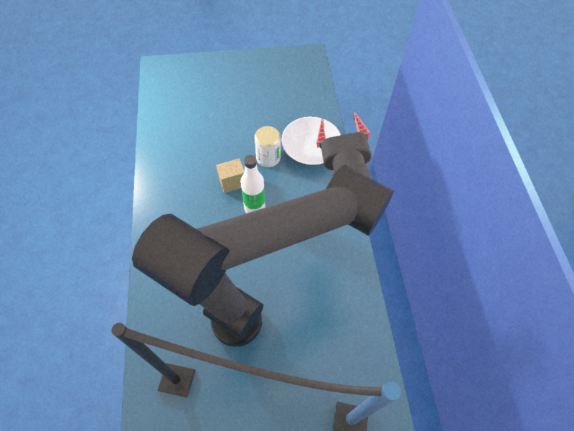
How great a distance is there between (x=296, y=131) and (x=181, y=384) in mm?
806

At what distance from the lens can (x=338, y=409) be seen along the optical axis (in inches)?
40.50

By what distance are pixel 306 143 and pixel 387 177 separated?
2.649 feet

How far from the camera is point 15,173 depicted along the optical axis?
2275mm

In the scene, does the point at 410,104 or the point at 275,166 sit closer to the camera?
the point at 275,166

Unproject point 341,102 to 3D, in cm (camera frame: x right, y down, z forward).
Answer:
(30.6, -63.8, 254.5)

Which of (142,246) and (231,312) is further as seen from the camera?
(231,312)

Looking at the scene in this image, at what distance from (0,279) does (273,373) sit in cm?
177.3

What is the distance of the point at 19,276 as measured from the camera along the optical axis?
6.582 feet

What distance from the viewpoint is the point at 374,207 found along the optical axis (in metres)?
0.792

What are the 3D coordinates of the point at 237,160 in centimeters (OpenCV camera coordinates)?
(-14.1, -15.8, 129.5)

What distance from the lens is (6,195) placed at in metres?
2.211

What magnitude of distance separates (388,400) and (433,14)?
1.260 meters

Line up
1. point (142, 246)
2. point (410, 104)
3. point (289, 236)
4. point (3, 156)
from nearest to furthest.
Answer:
point (142, 246), point (289, 236), point (410, 104), point (3, 156)

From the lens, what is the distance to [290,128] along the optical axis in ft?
4.623

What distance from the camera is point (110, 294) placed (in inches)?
77.65

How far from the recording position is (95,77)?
2.607 m

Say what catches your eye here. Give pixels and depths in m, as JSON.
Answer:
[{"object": "can", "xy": [267, 146], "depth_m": 1.279}, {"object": "box", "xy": [230, 174], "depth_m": 1.270}, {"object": "bowl", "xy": [306, 138], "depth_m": 1.423}, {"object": "bottle", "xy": [252, 186], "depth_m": 1.159}]
